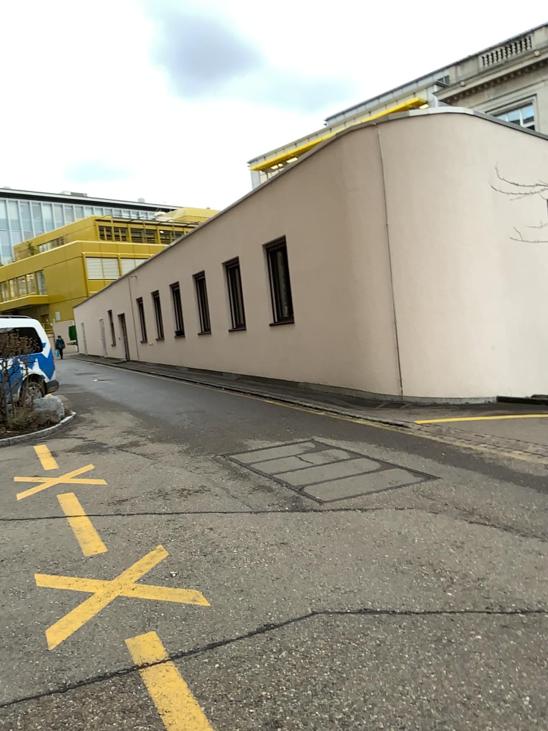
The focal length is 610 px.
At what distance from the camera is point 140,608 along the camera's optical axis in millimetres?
3025

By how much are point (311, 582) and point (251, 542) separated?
0.72 meters

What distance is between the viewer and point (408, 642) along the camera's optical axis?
264cm

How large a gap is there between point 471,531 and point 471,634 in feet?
4.14

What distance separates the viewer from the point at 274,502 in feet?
15.6

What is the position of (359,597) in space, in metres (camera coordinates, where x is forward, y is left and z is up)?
(3.09, -0.44, -1.22)

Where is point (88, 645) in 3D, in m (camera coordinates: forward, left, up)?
(2.76, 0.84, -1.31)

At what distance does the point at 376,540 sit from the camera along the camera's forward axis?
12.6ft

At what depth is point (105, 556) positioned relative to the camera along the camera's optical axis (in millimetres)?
3797

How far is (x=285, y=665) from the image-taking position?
2.52 meters

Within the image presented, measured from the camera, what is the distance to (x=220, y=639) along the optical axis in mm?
2748

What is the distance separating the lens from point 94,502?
495 cm

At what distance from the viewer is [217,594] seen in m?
3.22

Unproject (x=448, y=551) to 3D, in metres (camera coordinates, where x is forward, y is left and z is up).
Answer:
(3.59, -1.04, -1.15)
